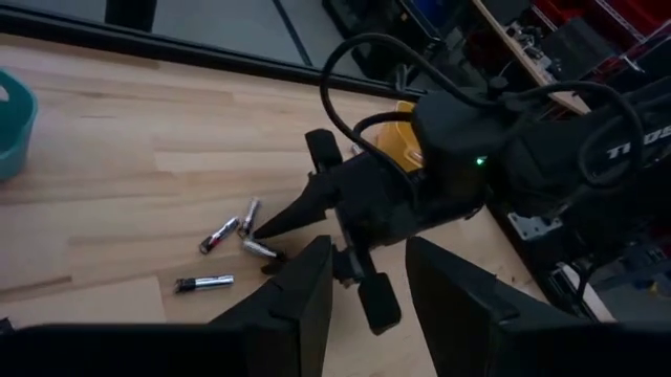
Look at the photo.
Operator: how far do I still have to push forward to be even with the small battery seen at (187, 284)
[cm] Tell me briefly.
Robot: Approximately 12.1cm.
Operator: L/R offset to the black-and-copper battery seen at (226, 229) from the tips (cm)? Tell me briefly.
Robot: For the black-and-copper battery seen at (226, 229): 11.0cm to the left.
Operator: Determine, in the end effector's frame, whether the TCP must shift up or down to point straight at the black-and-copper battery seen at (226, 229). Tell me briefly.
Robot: Move down.
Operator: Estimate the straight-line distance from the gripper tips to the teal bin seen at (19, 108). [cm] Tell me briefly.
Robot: About 26.7cm straight-line.
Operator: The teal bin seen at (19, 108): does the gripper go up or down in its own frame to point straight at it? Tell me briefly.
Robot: Shift up.
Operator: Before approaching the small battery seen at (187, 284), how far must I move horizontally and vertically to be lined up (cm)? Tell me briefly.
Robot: Move 12.5cm to the left and 9.9cm down.
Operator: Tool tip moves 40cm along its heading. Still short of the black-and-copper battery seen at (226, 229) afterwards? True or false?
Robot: false
